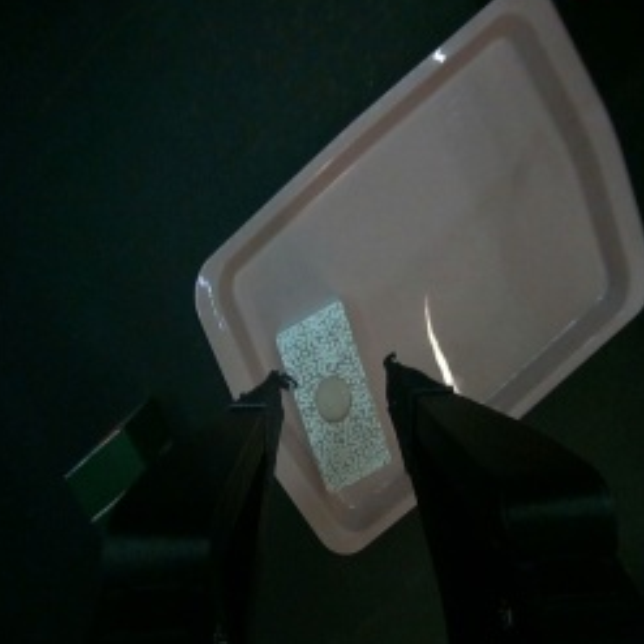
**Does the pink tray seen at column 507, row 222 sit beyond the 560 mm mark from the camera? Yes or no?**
No.

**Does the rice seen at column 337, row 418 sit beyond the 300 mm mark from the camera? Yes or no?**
No.

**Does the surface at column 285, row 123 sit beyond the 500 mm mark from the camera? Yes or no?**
No.

